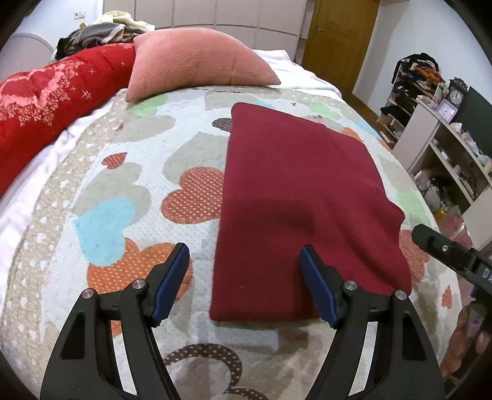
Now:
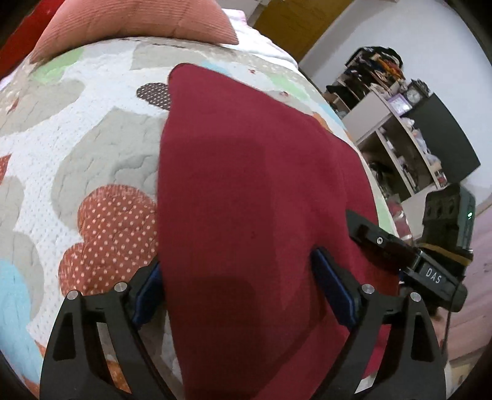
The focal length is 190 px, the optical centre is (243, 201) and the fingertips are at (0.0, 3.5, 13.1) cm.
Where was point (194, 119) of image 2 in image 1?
[247, 133]
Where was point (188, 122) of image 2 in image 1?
[244, 135]
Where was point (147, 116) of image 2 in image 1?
[220, 136]
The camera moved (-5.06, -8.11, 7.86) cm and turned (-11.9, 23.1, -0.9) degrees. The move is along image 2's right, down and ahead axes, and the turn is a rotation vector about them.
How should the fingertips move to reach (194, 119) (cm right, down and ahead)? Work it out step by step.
Same point in image 1: (247, 133)
Lens distortion: small
Corrected for the turn = (247, 133) rotated by (11.9, -23.1, 0.9) degrees = (164, 75)
Shift in y = 75 − 119 = -44 px
Pixels from centre = 75 − 201 = -126 px
Depth = (focal length × move down − pixels from centre × move ahead) ÷ shift = (190 × (-8.11) − (-126) × 7.86) ÷ (-44) = (-1540.9 − (-990.36)) ÷ (-44) = -550.54 ÷ (-44) = 12.5 cm
Right of the camera ≈ -3.5 cm
Down from the camera ≈ -5.9 cm
Offset = (right, down, depth) − fingertips = (-3.5, -5.9, 12.5) − (0.0, 3.5, 13.1) = (-3.5, -9.4, -0.6) cm
Would the fingertips close on that exact spot? no
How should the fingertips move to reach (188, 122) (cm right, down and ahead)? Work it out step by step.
Same point in image 1: (244, 135)
Lens distortion: small
Corrected for the turn = (244, 135) rotated by (11.9, -23.1, 0.9) degrees = (160, 77)
Shift in y = 77 − 122 = -45 px
Pixels from centre = 77 − 201 = -124 px
Depth = (focal length × move down − pixels from centre × move ahead) ÷ shift = (190 × (-8.11) − (-124) × 7.86) ÷ (-45) = (-1540.9 − (-974.64)) ÷ (-45) = -566.26 ÷ (-45) = 12.6 cm
Right of the camera ≈ -3.9 cm
Down from the camera ≈ -5.7 cm
Offset = (right, down, depth) − fingertips = (-3.9, -5.7, 12.6) − (0.0, 3.5, 13.1) = (-3.9, -9.2, -0.5) cm
Would the fingertips close on that exact spot? no
